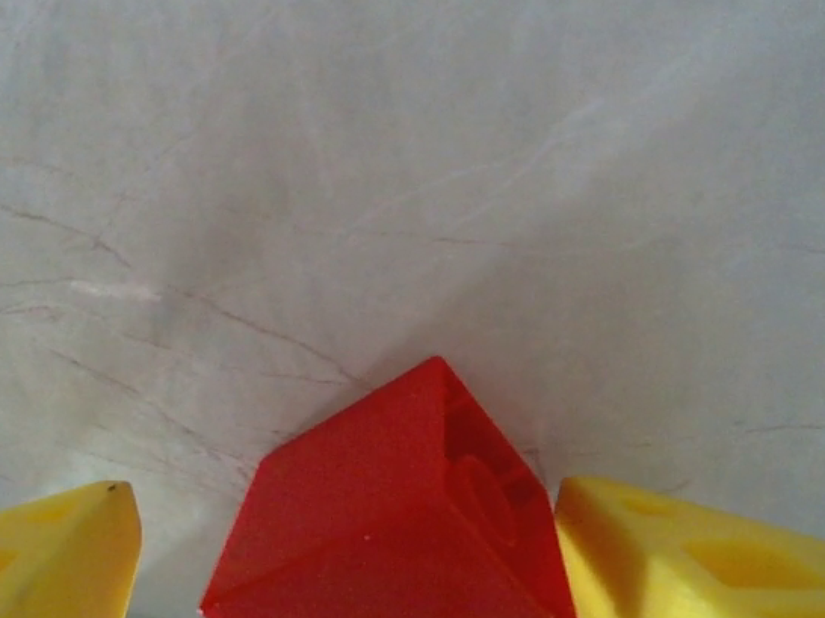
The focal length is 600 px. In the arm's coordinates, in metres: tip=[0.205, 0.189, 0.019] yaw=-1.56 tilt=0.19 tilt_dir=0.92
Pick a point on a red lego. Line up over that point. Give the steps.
Red lego: at (387, 526)
Going straight down, the gripper lands at: (343, 510)
Gap right in the image ≈ 0.008 m
Gap up in the image ≈ 0.016 m (measured parallel to the ground, though from here the point appears below the landing spot)
Image right, in the arm's axes = (cos(yaw), sin(yaw)) = (cos(-1.56), sin(-1.56)) = (0.011, -1.000)
Image up, in the arm's axes = (-sin(yaw), cos(yaw)) = (1.000, 0.011)
Move = gap right × image right + gap up × image up = 0.008 × (0.011, -1.000) + 0.016 × (1.000, 0.011) = (0.016, -0.008) m
Goal = tip + move = (0.205, 0.189) + (0.016, -0.008) = (0.221, 0.181) m
Distance to move = √(0.016² + (-0.008)²) = 0.018 m
Lined up to begin with (within 0.02 m)? 0.018 < 0.02, so yes
